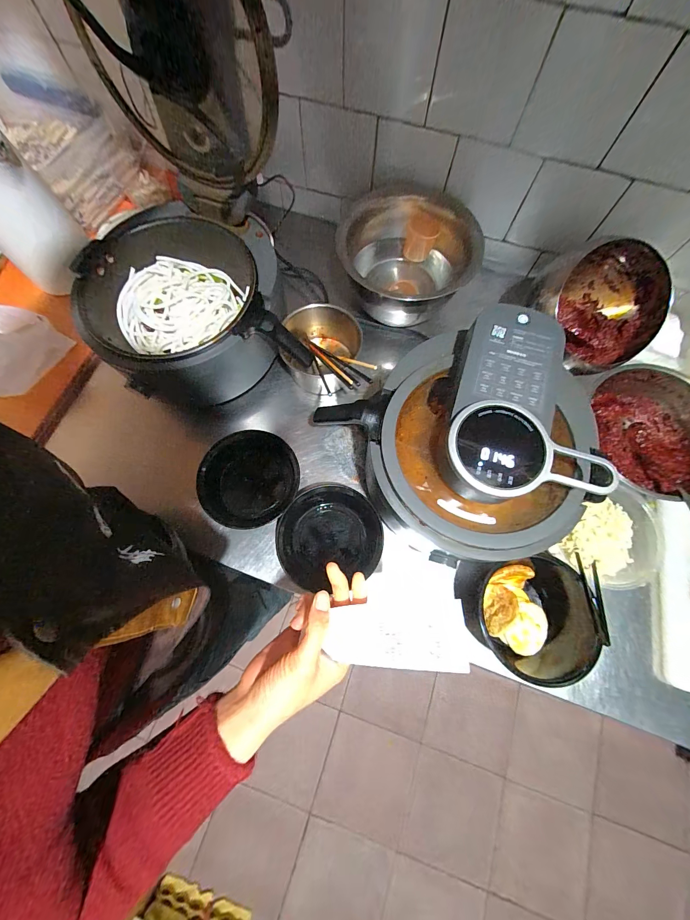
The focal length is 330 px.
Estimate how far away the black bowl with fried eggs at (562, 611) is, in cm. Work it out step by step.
Endpoints: (463, 620), (596, 620)
Real size ≈ 20.1 cm
Apparent size = 596 - 463 = 133 px
Distance from the camera = focal length * real size / apparent size = 330 * 20.1 / 133 = 49.9 cm
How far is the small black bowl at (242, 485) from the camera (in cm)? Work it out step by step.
Endpoints: (196, 479), (299, 479)
Real size ≈ 18.3 cm
Apparent size = 299 - 196 = 103 px
Distance from the camera = focal length * real size / apparent size = 330 * 18.3 / 103 = 58.6 cm
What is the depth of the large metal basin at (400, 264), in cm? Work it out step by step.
Endpoints: (335, 247), (484, 247)
Real size ≈ 28.9 cm
Apparent size = 484 - 335 = 149 px
Distance from the camera = focal length * real size / apparent size = 330 * 28.9 / 149 = 64.0 cm
